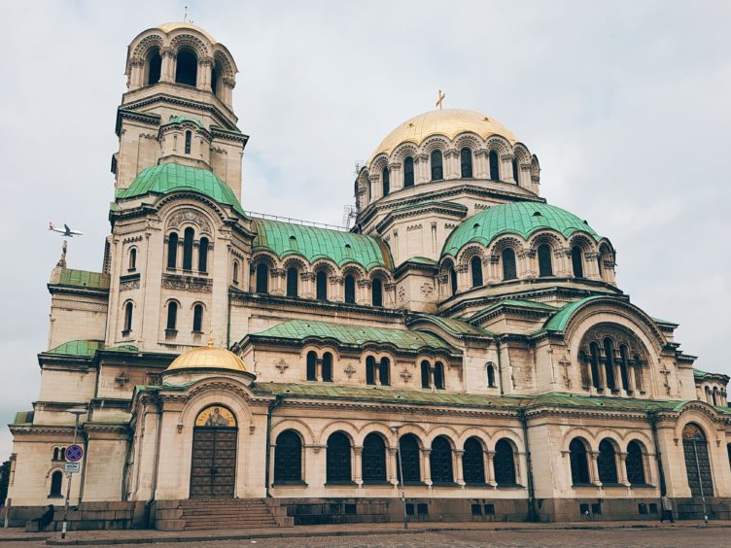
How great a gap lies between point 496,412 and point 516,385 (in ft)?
14.7

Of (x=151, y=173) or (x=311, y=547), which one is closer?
(x=311, y=547)

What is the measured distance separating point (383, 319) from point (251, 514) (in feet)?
71.6

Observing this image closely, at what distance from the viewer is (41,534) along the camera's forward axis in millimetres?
29408

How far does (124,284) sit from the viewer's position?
44062 mm

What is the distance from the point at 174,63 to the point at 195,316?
2177 centimetres

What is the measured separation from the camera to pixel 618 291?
51.0 m

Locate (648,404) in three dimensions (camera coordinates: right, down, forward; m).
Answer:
(17.43, 8.04, 43.67)

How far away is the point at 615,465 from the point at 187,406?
24.5 m

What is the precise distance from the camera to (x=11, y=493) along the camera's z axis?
40228 mm

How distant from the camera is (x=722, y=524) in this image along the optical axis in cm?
3623

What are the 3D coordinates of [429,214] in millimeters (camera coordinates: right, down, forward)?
(5027, -4715, 56148)

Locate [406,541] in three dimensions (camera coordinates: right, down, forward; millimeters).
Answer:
(1457, 9436, 25082)

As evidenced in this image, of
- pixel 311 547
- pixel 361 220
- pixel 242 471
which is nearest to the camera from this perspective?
pixel 311 547

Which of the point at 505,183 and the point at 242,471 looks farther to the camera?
the point at 505,183

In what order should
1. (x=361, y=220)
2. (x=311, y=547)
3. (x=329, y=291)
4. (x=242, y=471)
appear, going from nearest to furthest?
1. (x=311, y=547)
2. (x=242, y=471)
3. (x=329, y=291)
4. (x=361, y=220)

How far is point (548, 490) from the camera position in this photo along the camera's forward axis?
38.7 metres

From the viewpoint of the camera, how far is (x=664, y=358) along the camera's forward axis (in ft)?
153

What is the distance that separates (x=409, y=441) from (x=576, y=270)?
767 inches

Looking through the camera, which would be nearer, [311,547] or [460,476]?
[311,547]

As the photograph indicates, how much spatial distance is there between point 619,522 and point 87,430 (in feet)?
97.4

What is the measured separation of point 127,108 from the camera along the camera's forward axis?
5299cm

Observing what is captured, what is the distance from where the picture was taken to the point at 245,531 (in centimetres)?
2806
